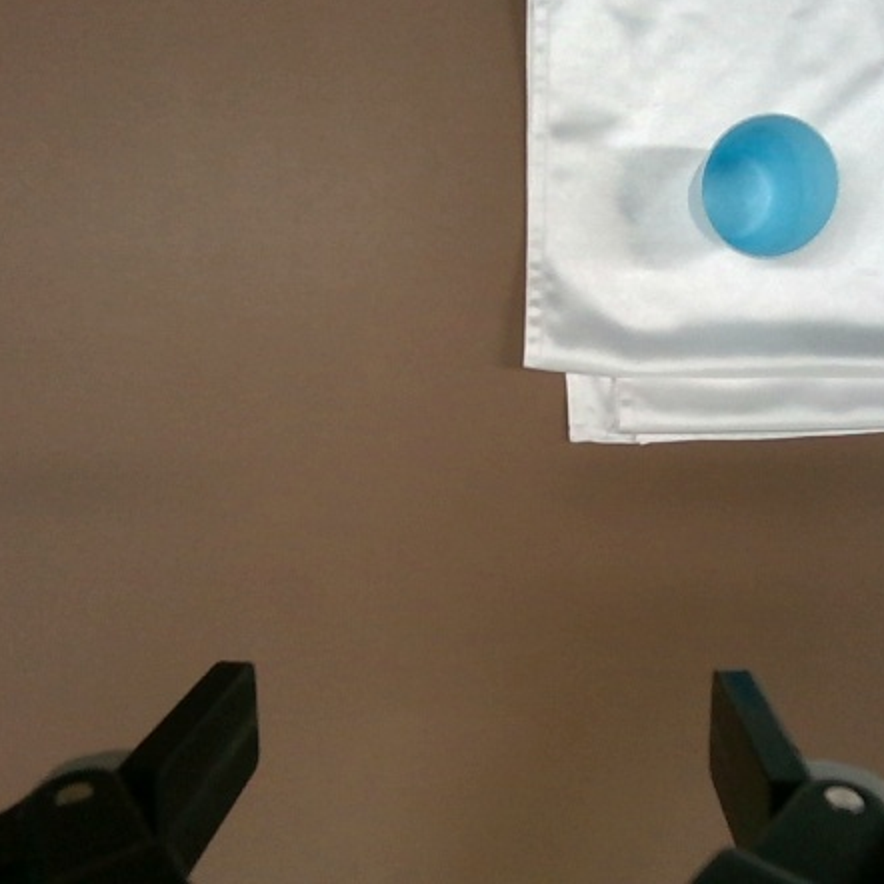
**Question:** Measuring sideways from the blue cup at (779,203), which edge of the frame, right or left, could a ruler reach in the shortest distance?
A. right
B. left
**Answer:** A.

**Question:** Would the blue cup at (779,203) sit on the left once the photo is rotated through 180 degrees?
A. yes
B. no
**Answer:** A.

